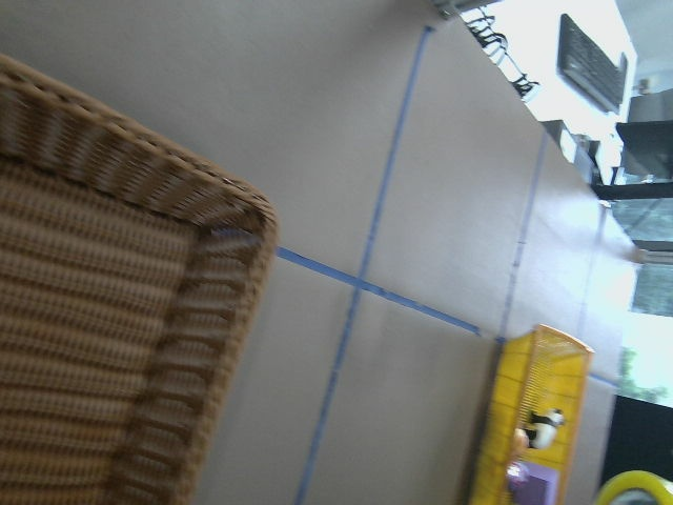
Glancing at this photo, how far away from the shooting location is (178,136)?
39.7 centimetres

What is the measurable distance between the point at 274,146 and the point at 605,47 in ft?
4.33

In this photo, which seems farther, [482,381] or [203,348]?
[482,381]

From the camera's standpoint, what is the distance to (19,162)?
1.014 ft

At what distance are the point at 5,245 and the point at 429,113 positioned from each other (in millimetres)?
510

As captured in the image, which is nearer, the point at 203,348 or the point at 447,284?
the point at 203,348

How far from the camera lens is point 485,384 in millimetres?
820

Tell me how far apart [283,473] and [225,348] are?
21.5 centimetres

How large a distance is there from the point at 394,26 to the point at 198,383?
46.3 cm

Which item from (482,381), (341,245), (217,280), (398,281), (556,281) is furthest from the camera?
(556,281)

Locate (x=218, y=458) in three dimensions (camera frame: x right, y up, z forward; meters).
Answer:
(-0.108, -0.184, 0.444)

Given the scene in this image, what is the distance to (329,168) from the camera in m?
0.52

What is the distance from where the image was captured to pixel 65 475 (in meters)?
0.34

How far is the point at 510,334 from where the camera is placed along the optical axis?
0.88 meters

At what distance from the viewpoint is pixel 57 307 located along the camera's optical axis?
0.33m

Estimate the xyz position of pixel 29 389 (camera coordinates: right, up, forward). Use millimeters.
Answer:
(-202, -88, 320)

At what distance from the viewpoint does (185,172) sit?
1.098 feet

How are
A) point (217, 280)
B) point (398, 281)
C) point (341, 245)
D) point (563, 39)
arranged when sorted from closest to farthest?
point (217, 280), point (341, 245), point (398, 281), point (563, 39)

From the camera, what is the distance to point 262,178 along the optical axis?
46.1 cm

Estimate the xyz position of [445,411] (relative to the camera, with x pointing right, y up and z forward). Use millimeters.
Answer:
(162, -234, 733)

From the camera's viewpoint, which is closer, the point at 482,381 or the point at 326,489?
the point at 326,489

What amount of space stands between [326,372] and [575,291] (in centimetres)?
78.4

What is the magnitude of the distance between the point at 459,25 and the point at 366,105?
242mm
